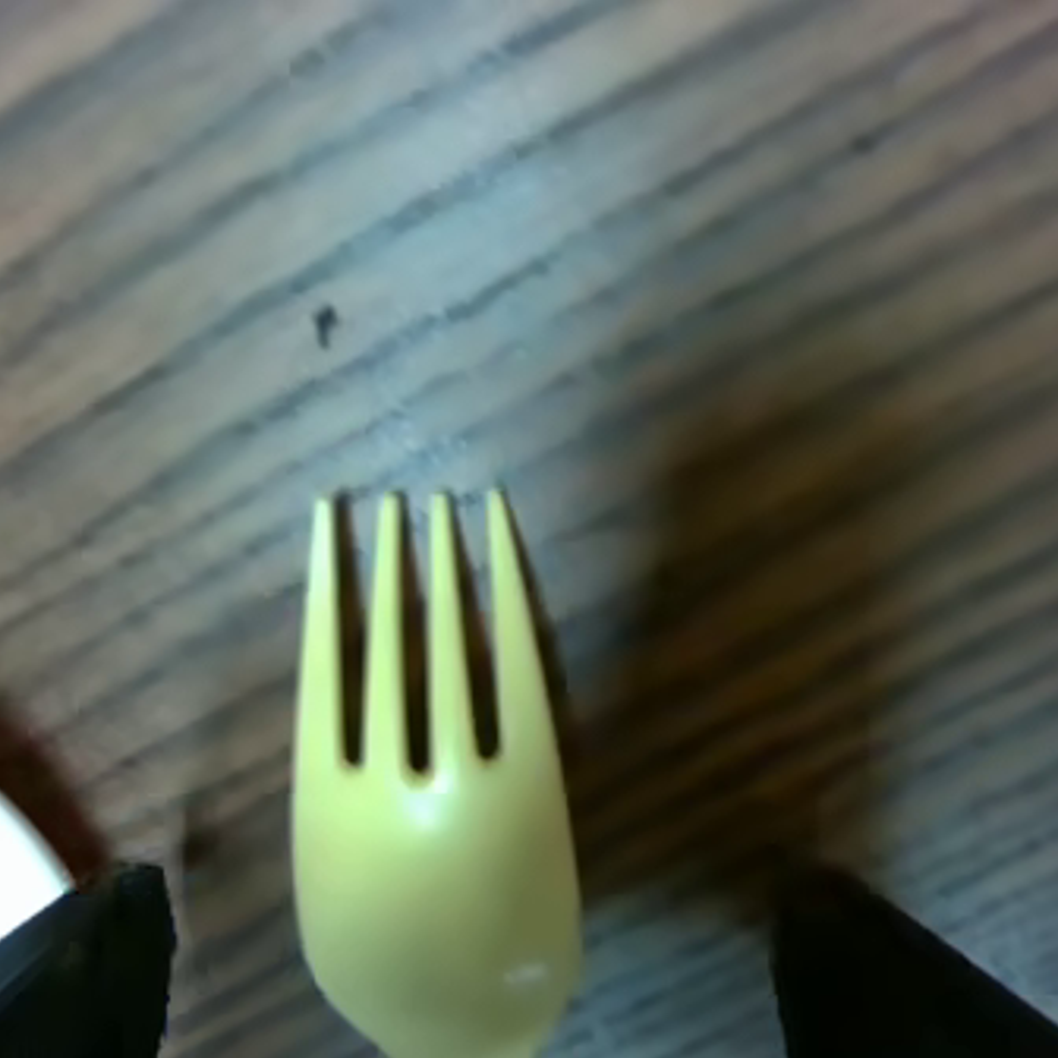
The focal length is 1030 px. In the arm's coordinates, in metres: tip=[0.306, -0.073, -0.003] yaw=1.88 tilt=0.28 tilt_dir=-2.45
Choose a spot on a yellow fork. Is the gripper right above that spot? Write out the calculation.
Yellow fork: pixel (429, 839)
Spot straight below the gripper: (454, 923)
Offset right in the image ≈ -0.002 m
Offset up in the image ≈ 0.008 m
Image right, in the arm's axes = (cos(yaw), sin(yaw)) = (cos(1.88), sin(1.88)) = (-0.304, 0.953)
Image up, in the arm's axes = (-sin(yaw), cos(yaw)) = (-0.953, -0.304)
Move = offset right × image right + offset up × image up = -0.002 × (-0.304, 0.953) + 0.008 × (-0.953, -0.304) = (-0.007, -0.004) m
Goal = tip + move = (0.306, -0.073) + (-0.007, -0.004) = (0.299, -0.077) m
Length of the move = √((-0.007)² + (-0.004)²) = 0.008 m
Lined up (within 0.02 m)? 0.008 < 0.02, so yes
